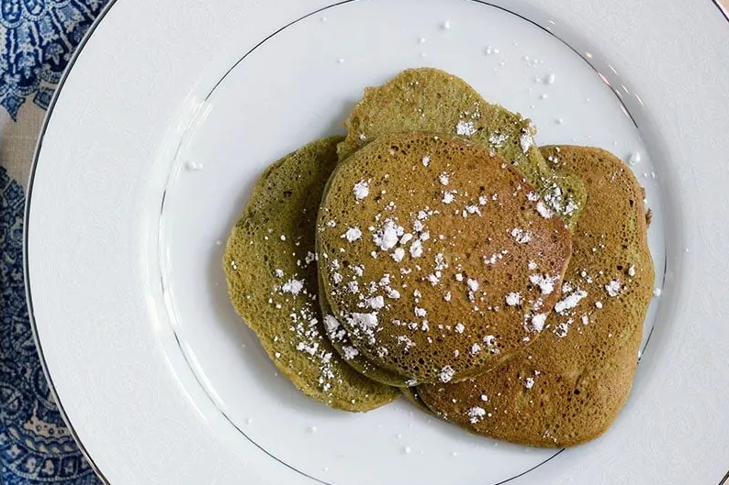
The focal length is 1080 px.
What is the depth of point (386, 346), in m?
0.360
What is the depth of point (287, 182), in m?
0.382
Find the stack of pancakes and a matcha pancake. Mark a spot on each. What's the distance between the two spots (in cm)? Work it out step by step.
Stack of pancakes: pixel (448, 267), depth ≈ 35.6 cm
Matcha pancake: pixel (576, 325), depth ≈ 37.2 cm
Difference across the image ≈ 5.1 cm
Depth difference = 37.2 - 35.6 = 1.6 cm
Distance = √(difference across the image² + depth difference²) = √(5.1² + 1.6²) = 5.3 cm
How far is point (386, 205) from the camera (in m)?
0.360
